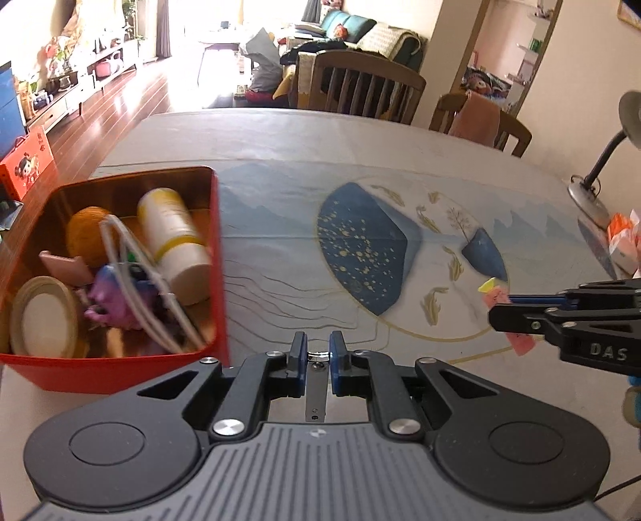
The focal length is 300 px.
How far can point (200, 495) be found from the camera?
0.039m

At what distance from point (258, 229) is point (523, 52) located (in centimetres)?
386.7

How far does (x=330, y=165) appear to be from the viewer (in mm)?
394

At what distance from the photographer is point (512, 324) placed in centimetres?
16.2

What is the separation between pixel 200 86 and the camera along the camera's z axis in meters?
2.481

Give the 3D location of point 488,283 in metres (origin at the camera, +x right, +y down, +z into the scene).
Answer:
(0.121, 0.011, 0.188)

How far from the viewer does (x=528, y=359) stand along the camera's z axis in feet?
0.814

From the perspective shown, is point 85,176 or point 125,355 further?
point 85,176

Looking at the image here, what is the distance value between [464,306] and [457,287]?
0.025 metres

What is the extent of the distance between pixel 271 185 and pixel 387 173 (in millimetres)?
173

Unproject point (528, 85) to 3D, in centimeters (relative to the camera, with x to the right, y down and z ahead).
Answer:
(195.2, -167.4, 185.9)

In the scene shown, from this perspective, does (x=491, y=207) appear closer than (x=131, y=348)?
No

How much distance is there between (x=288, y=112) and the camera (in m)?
0.491

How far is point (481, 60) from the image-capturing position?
3638 mm

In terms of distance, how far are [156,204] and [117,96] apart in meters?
3.307

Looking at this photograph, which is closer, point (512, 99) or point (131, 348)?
point (131, 348)

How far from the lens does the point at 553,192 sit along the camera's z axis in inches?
21.39
